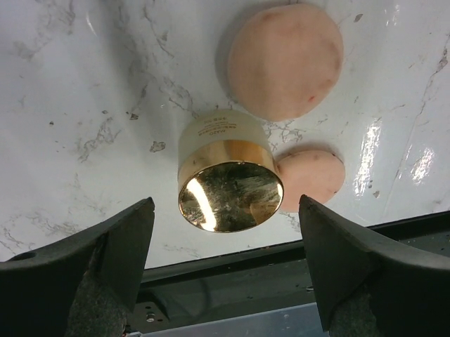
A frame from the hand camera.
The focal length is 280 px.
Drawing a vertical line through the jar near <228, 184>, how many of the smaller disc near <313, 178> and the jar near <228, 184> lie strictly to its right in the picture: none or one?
One
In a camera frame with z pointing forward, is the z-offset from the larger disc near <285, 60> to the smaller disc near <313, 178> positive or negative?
Positive
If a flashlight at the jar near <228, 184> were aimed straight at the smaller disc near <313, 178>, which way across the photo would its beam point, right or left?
Right
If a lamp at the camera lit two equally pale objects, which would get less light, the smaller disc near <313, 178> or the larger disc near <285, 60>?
The smaller disc
